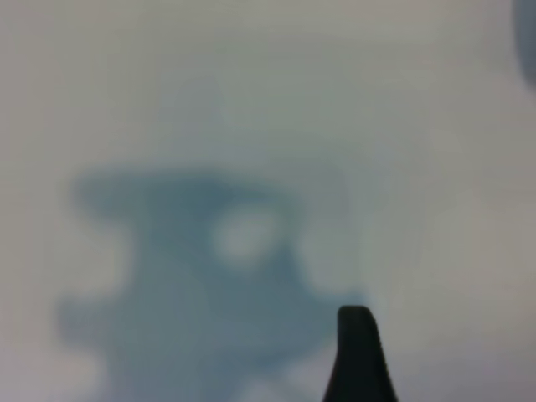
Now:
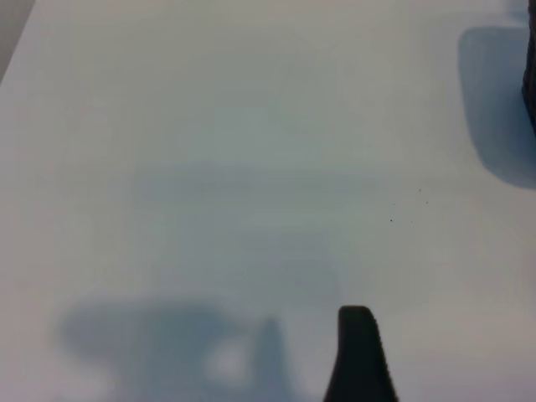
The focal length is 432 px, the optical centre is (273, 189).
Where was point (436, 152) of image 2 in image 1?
[481, 78]
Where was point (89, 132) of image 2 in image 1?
[78, 40]
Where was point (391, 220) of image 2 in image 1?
[420, 160]
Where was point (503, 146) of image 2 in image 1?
out of view
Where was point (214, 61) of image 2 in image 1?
out of view
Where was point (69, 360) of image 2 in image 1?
[71, 298]
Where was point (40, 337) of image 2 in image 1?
[39, 272]
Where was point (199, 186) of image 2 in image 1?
[206, 111]
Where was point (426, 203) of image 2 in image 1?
[462, 140]
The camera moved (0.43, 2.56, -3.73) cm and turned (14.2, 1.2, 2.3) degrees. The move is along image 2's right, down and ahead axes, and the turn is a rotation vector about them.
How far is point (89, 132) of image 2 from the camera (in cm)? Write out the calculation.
In image 1: (78, 40)
Lens distortion: small
With the camera's turn undone = (78, 40) rotated by (-14.2, -1.2, -2.3) degrees = (73, 159)
Disparity in y = 159 − 132 = 27 px
Pixels from centre = 159 − 189 = -30 px
Depth = (focal length × move down − pixels from centre × move ahead) ÷ disparity = (432 × 2.56 − (-30) × (-3.73)) ÷ 27 = (1105.92 − 111.9) ÷ 27 = 994.02 ÷ 27 = 36.8 cm
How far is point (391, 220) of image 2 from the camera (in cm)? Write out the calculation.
In image 1: (420, 160)
Lens distortion: small
With the camera's turn undone = (420, 160) rotated by (-14.2, -1.2, -2.3) degrees = (413, 262)
Disparity in y = 262 − 220 = 42 px
Pixels from centre = 262 − 189 = 73 px
Depth = (focal length × move down − pixels from centre × move ahead) ÷ disparity = (432 × 2.56 − 73 × (-3.73)) ÷ 42 = (1105.92 − (-272.29)) ÷ 42 = 1378.21 ÷ 42 = 32.8 cm
